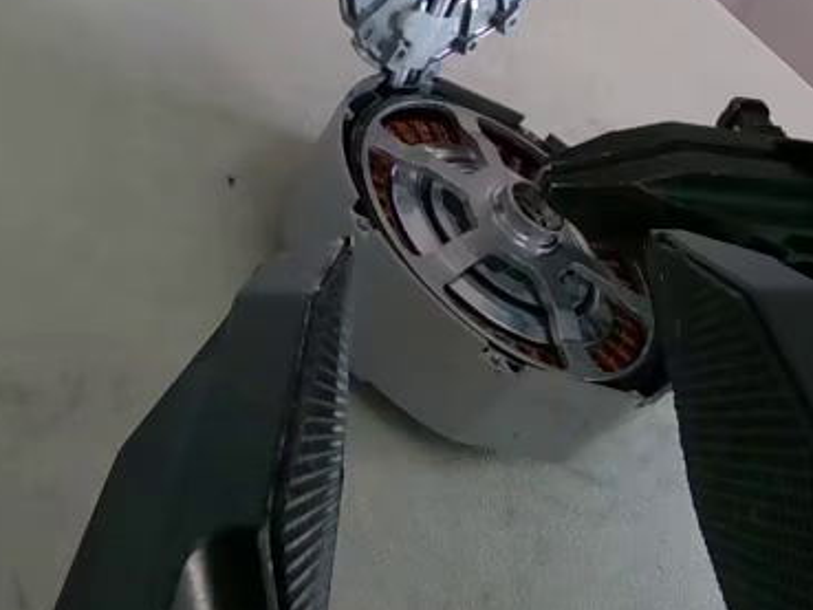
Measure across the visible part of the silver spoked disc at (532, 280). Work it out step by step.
True size ~ 7.8 cm
Endpoints: (394, 101), (609, 380)
Size in the image = sqrt((609 - 394)**2 + (380 - 101)**2) = 352 px
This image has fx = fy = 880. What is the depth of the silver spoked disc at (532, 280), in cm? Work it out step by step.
Depth = focal length * true size / size in the image = 880 * 7.8 / 352 = 19.5 cm
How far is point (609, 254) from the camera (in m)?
0.194
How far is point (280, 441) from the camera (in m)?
0.068
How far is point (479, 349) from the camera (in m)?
0.157
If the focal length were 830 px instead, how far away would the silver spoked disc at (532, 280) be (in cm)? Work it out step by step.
Depth = focal length * true size / size in the image = 830 * 7.8 / 352 = 18.4 cm
